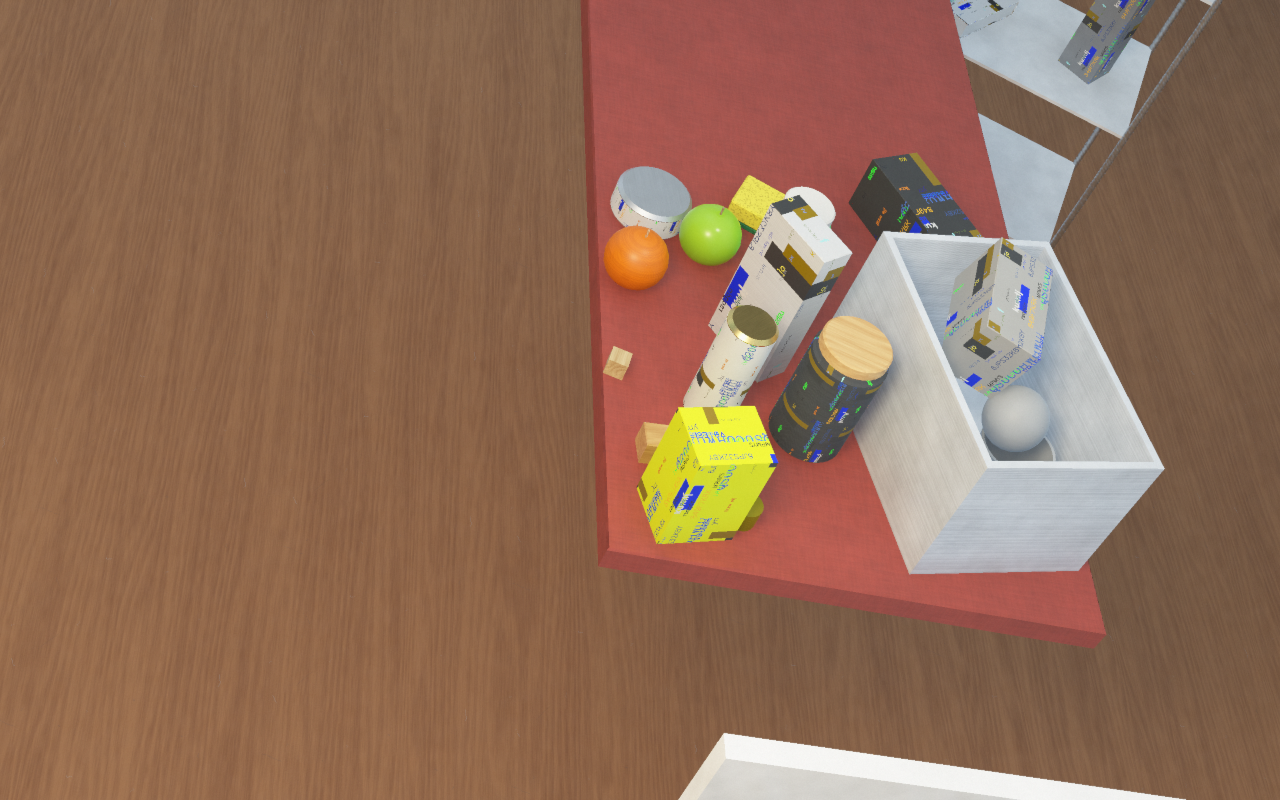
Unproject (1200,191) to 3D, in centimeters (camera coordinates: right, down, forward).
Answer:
(123.1, -45.8, 409.5)

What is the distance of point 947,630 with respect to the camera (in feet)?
9.88

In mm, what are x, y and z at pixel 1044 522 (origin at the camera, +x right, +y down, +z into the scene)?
(391, 118, 1802)

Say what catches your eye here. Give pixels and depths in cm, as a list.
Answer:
- ball (1015, 419): 181.7 cm

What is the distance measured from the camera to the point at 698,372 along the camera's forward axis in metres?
1.83

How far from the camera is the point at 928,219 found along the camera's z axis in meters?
2.08

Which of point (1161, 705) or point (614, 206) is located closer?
point (614, 206)

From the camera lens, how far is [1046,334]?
1.94 meters

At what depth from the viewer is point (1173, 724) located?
3.04 metres

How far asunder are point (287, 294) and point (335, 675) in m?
0.72

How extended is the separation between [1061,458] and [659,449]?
0.45 m

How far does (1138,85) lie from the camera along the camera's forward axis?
3.19 m

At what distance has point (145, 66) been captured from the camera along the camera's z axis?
10.698 feet

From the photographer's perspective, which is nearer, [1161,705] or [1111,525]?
[1111,525]

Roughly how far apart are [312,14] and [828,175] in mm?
1620

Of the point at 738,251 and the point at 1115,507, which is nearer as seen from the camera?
the point at 1115,507

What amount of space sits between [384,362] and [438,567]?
1.312 feet

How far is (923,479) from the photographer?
1797 mm
